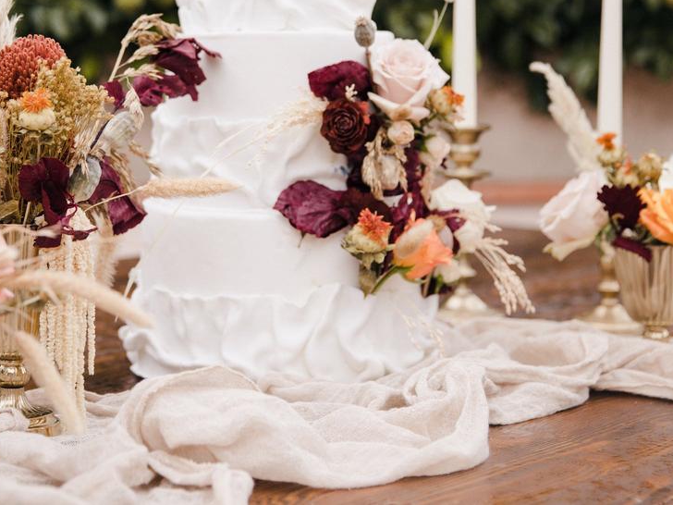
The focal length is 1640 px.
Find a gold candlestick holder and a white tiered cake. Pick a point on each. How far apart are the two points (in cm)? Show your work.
Gold candlestick holder: at (466, 177), depth ≈ 174.8 cm
White tiered cake: at (267, 43), depth ≈ 153.2 cm
Difference across the image ≈ 25.5 cm
Depth difference = 174.8 − 153.2 = 21.6 cm
Total distance = √(difference across the image² + depth difference²) = √(25.5² + 21.6²) = 33.4 cm
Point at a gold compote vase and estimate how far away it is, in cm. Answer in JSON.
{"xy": [6, 344], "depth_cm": 133.6}
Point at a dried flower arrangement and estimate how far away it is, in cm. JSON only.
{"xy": [29, 139], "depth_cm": 128.2}
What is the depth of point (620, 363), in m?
1.531
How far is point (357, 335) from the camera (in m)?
1.500
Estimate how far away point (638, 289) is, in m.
1.630
